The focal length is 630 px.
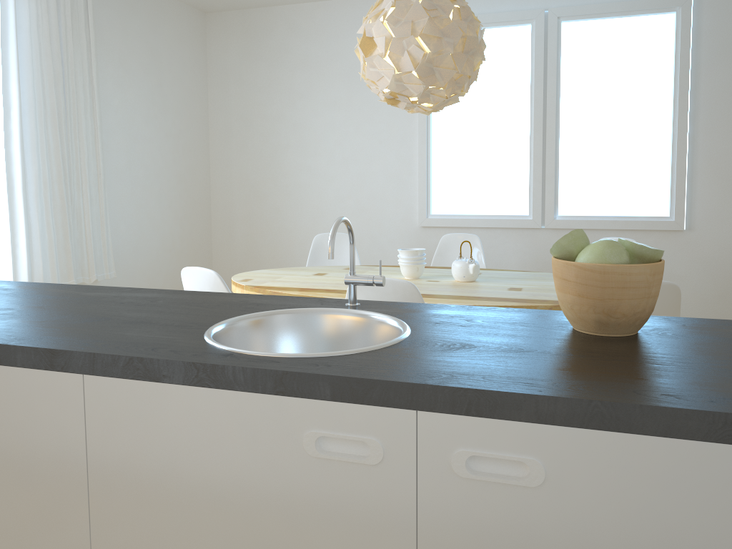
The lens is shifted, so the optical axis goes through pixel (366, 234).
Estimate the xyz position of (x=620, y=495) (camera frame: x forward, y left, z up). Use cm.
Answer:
(84, -34, -35)

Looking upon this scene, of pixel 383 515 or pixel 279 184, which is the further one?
pixel 279 184

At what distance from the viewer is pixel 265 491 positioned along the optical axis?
101cm

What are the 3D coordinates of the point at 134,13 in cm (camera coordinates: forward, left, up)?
(456, 167, 159)

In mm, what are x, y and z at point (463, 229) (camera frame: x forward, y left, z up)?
(4887, -754, 37)

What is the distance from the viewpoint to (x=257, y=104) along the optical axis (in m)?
5.35

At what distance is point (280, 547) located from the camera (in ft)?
3.32

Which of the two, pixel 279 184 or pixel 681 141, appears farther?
pixel 279 184

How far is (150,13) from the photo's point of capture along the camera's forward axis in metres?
4.73

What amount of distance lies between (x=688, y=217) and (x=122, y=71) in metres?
4.08

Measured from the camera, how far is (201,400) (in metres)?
1.04

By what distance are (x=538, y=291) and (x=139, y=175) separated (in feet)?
10.1

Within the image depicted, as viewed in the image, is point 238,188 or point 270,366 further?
point 238,188

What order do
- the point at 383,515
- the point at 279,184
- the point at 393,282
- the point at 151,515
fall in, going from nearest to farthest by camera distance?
the point at 383,515 < the point at 151,515 < the point at 393,282 < the point at 279,184

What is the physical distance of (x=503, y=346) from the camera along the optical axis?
1121 millimetres

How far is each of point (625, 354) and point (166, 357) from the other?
0.77 metres

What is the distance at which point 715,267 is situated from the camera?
14.3 feet

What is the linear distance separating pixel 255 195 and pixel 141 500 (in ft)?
14.6

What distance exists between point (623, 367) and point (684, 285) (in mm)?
3901

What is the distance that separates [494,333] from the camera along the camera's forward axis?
3.99 feet

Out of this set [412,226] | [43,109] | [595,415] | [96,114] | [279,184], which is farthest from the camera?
[279,184]

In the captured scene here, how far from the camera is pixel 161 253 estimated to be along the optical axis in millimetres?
4916

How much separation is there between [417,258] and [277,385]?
2381 millimetres
